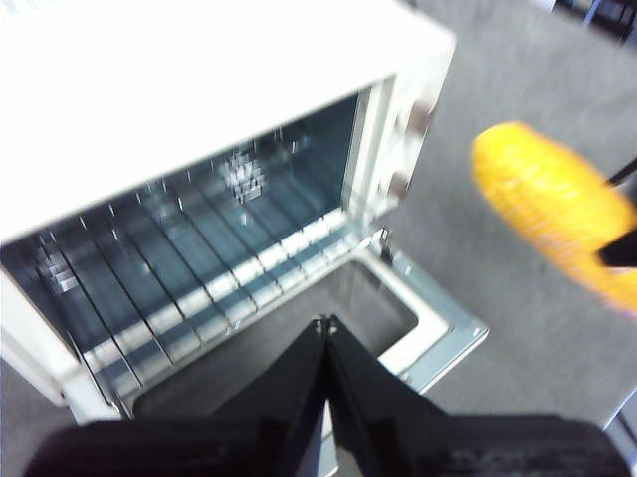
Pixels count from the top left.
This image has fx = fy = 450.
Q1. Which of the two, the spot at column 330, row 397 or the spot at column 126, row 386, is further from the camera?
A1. The spot at column 126, row 386.

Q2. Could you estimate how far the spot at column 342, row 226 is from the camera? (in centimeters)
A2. 44.1 centimetres.

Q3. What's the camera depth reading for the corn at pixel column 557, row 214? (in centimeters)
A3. 22.2 centimetres.

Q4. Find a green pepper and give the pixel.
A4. I can't spot any green pepper.

